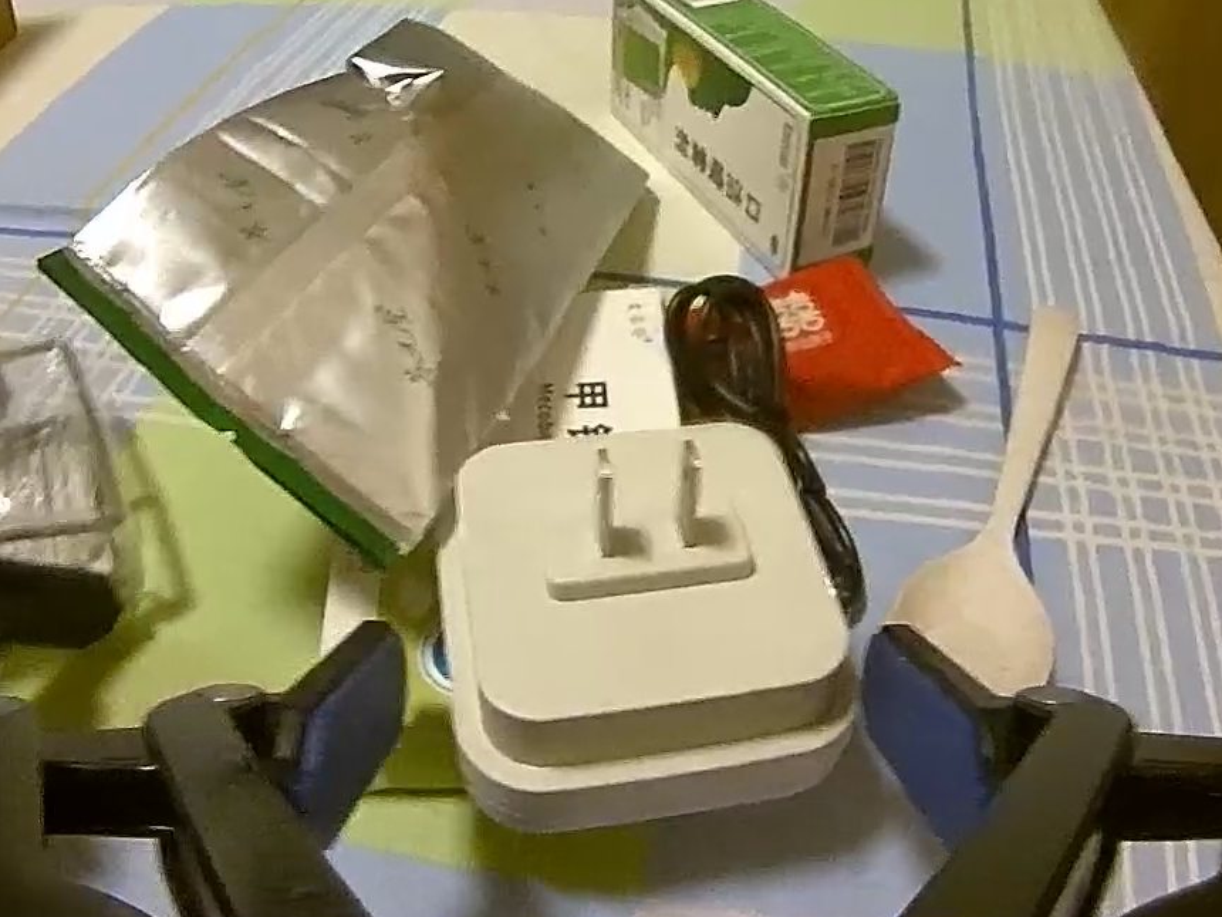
right or left: where does the red packet have to go to get to the white charger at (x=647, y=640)?
left
Is the 13 cm finger gap too small to fit the white charger?
No
The white charger remains still. In the picture, must the red packet travel down or up to get to it?
down
When the red packet is the comparison point, does the white charger sit farther from the camera or closer to it?
closer
